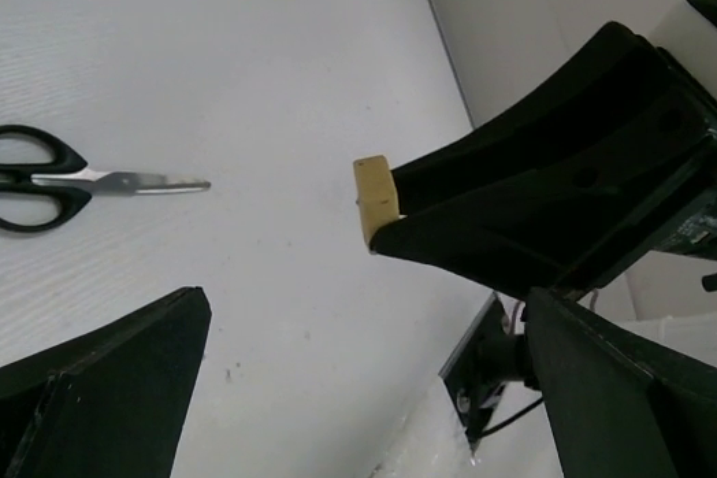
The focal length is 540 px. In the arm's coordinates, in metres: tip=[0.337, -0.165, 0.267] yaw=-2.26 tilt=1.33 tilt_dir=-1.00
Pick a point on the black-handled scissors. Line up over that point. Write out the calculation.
Black-handled scissors: at (62, 180)
Where the gripper would land: (22, 350)
Error right in the image ≈ 0.001 m
Error up in the image ≈ 0.104 m
Image right, in the arm's axes = (cos(yaw), sin(yaw)) = (cos(-2.26), sin(-2.26)) = (-0.636, -0.772)
Image up, in the arm's axes = (-sin(yaw), cos(yaw)) = (0.772, -0.636)
Move = error right × image right + error up × image up = 0.001 × (-0.636, -0.772) + 0.104 × (0.772, -0.636) = (0.080, -0.067) m
New position = tip + move = (0.337, -0.165) + (0.080, -0.067) = (0.417, -0.232) m
Length of the move = √(0.080² + (-0.067)²) = 0.104 m
Already lined up (within 0.02 m)? 0.104 ≥ 0.02, so no
